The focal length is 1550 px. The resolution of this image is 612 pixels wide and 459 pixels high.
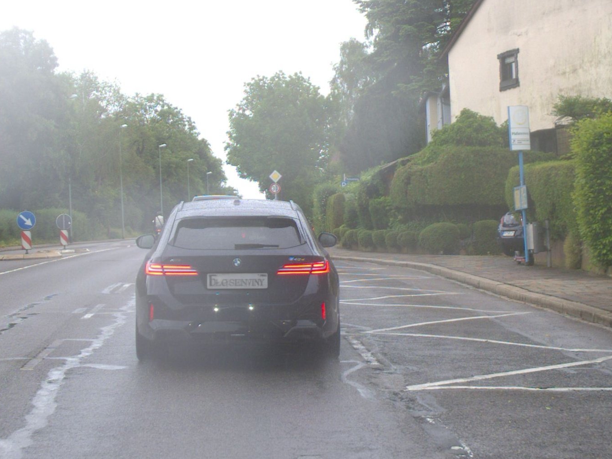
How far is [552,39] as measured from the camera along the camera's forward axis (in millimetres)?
48017

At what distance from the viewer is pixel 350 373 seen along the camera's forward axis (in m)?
13.3

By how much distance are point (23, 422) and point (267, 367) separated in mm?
3038

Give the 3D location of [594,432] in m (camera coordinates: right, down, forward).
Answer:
(1.82, 1.27, 9.87)

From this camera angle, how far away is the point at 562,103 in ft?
156

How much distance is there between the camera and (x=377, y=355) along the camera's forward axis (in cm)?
1497

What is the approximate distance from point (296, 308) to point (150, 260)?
1312 mm

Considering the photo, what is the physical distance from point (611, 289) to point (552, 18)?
84.9 feet

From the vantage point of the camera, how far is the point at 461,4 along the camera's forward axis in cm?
6248

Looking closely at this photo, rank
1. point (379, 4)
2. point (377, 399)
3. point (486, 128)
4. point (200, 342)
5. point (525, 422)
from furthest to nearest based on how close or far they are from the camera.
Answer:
point (379, 4), point (486, 128), point (200, 342), point (377, 399), point (525, 422)

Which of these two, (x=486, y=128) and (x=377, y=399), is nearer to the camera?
(x=377, y=399)

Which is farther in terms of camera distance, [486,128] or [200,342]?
[486,128]

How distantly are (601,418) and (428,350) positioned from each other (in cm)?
496

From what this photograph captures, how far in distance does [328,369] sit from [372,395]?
0.52 m

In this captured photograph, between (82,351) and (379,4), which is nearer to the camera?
(82,351)

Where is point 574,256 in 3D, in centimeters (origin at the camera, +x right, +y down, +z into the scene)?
(532, 53, 3096)

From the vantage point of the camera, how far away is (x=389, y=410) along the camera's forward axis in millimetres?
10983

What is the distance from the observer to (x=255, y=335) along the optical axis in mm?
13150

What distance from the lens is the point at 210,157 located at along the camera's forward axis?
1318cm

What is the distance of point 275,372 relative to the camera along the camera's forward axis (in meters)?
13.2

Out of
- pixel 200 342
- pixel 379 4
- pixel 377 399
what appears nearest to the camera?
pixel 377 399

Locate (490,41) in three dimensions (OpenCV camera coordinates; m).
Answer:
(6.09, -6.16, 51.34)

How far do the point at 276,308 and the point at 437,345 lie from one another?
310 cm
